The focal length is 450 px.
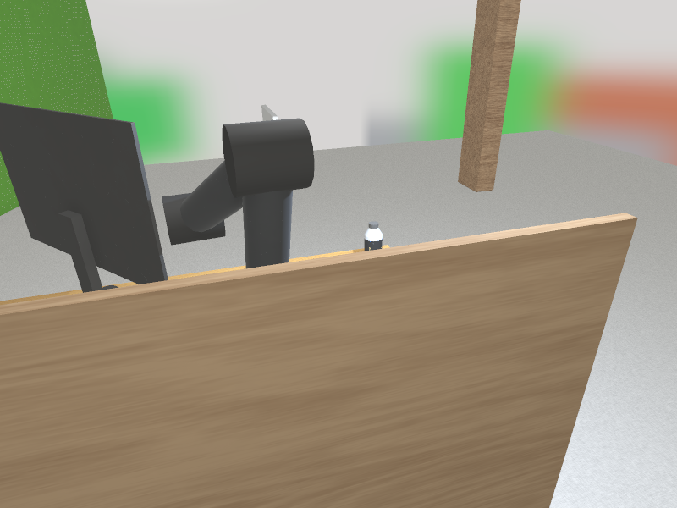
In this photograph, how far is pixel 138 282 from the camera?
1.013m

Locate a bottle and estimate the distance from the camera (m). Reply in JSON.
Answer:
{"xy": [372, 237], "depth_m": 1.367}

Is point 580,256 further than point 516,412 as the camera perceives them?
No

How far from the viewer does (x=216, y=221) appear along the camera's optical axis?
89.1cm

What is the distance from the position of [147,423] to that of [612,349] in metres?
2.193

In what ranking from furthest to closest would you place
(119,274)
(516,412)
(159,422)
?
(119,274)
(516,412)
(159,422)

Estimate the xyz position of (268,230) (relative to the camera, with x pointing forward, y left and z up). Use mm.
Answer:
(747, 116, 39)

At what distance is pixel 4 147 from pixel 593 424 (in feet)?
6.911

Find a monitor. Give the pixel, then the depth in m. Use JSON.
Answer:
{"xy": [85, 191], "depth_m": 0.988}

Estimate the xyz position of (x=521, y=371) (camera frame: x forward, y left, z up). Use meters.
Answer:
(0.684, -0.279, -0.178)

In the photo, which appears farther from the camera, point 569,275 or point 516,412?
point 516,412

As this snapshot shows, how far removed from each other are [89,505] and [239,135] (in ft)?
1.685

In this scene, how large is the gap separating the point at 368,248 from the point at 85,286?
77.5cm

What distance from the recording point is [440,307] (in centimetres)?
58.1

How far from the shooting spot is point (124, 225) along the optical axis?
0.950 metres

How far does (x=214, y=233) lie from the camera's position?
0.987m

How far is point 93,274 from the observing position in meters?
1.094

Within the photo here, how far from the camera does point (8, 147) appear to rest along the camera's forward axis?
43.92 inches

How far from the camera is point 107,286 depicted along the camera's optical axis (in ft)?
4.182
